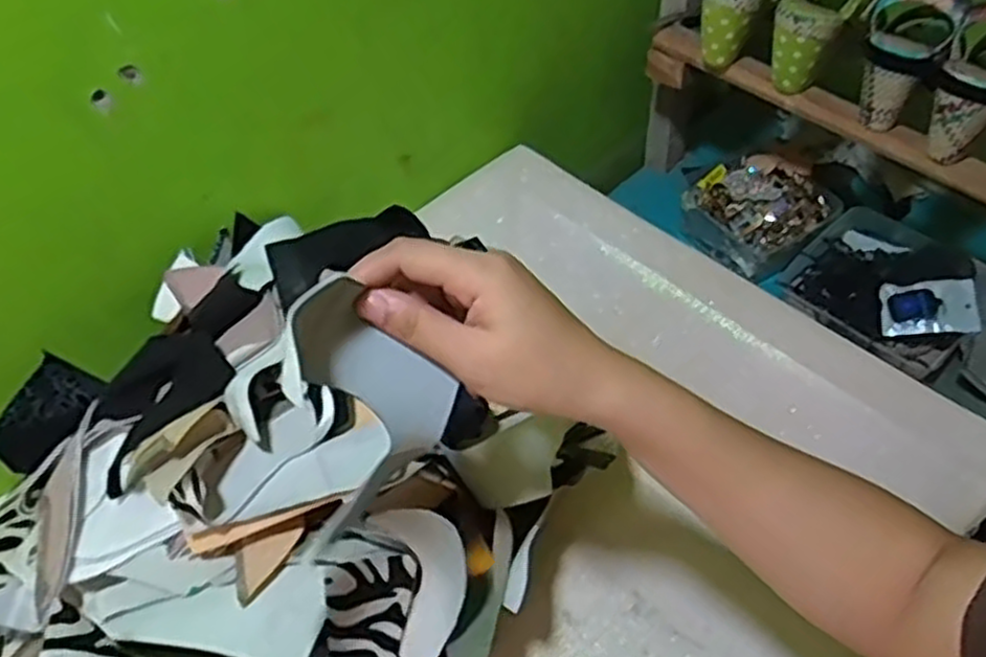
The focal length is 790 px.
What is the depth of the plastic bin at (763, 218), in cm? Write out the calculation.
Endpoints: (705, 253), (798, 166)
Physical size: about 16.3 cm
Size in the image = sqrt((798 - 705)^2 + (253 - 166)^2) = 127 px
Depth = focal length * physical size / size in the image = 790 * 16.3 / 127 = 101.4 cm
